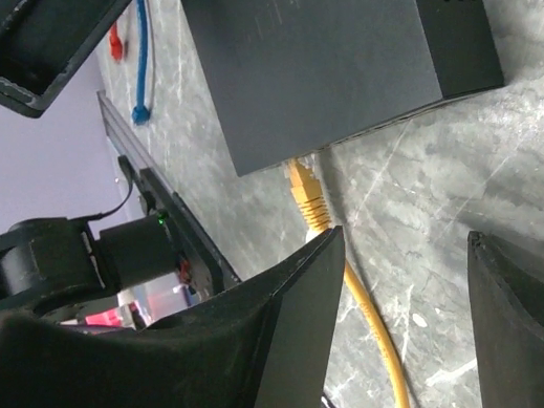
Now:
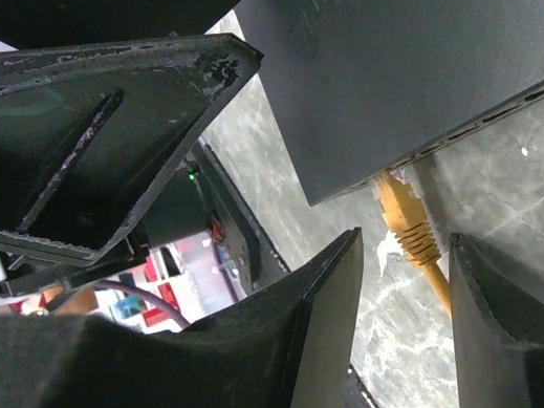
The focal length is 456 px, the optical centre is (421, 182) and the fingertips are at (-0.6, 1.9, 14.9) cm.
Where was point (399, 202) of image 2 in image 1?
[302, 181]
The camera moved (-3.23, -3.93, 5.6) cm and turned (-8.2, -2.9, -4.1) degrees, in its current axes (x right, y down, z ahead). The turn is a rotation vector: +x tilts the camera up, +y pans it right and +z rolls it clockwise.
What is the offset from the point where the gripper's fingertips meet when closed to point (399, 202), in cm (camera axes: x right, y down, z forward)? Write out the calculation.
In image 1: (302, 181)
Lens distortion: small
Corrected for the turn = (302, 181) rotated by (8.2, 2.9, 4.1) degrees = (328, 108)
Parallax in y = 108 - 202 = -94 px
Pixels from centre = 108 - 182 = -74 px
Depth = (focal length * move down - pixels from centre * move ahead) / parallax = (456 * (-3.93) - (-74) * 5.6) / (-94) = (-1792.08 - (-414.4)) / (-94) = -1377.68 / (-94) = 14.7 cm
Right of the camera = (x - centre x) * depth / focal length = (399 - 421) * 14.7 / 456 = -0.7 cm
Down from the camera = (y - centre y) * depth / focal length = (202 - 182) * 14.7 / 456 = 0.6 cm
From the fingertips = (right, down, depth) - fingertips = (-0.7, 0.6, 14.7) - (-0.6, 1.9, 14.9) = (-0.1, -1.3, -0.2) cm
Between the fingers? maybe
